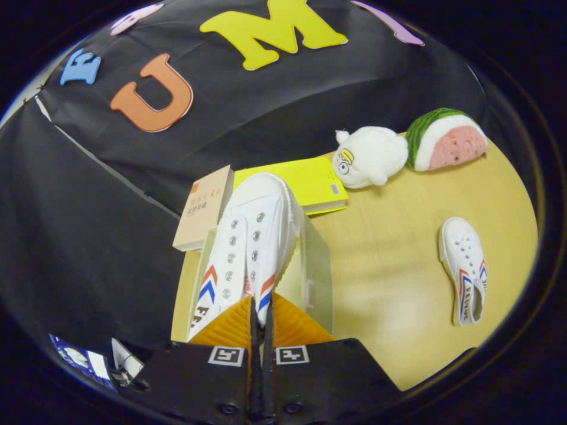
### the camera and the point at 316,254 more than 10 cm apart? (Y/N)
Y

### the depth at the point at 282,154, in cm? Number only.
68.1

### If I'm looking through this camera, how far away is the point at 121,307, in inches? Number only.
19.4

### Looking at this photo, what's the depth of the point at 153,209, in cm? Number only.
72.1

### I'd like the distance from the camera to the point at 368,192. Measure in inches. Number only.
18.1

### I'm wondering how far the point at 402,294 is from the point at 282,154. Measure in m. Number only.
0.629

